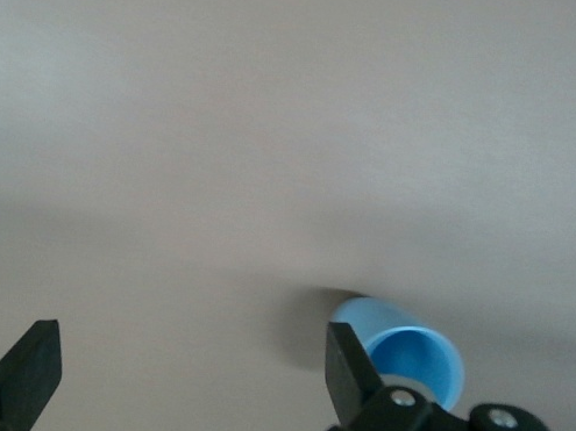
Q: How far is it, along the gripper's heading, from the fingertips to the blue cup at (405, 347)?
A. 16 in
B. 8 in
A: B.
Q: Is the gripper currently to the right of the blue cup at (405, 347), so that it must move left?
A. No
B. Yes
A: A.
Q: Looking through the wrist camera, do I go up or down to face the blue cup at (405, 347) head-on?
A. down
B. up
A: A.
